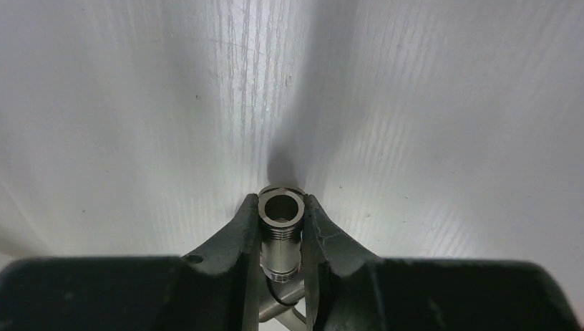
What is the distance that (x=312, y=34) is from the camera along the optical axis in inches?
4.75

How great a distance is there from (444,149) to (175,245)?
176 millimetres

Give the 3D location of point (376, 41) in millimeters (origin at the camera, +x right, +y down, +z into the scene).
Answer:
(32, -48, 120)

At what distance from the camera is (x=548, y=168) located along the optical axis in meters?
0.143

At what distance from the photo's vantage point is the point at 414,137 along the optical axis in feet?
0.465

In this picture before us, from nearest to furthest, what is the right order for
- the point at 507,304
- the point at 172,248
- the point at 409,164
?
the point at 507,304 → the point at 409,164 → the point at 172,248

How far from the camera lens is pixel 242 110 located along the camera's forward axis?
14.4 centimetres

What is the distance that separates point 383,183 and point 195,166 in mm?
100

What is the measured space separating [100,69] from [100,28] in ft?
0.062

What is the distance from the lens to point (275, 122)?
14.6 centimetres

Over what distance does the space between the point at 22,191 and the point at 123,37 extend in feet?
0.470

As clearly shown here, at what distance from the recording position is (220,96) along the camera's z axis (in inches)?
5.55

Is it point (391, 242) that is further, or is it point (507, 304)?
point (391, 242)

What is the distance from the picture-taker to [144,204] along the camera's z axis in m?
0.190

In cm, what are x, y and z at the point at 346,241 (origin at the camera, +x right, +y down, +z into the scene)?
(1.6, 2.2, 8.9)

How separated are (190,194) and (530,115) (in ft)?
0.560

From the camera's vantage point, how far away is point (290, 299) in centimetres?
19.2

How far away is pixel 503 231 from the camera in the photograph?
16.8cm

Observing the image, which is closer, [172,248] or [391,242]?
[391,242]

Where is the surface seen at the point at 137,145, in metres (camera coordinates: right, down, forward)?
(-0.083, -0.011, 0.163)

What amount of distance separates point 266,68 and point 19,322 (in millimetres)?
117

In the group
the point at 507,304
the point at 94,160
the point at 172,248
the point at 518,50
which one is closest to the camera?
the point at 507,304

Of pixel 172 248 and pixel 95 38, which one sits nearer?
pixel 95 38
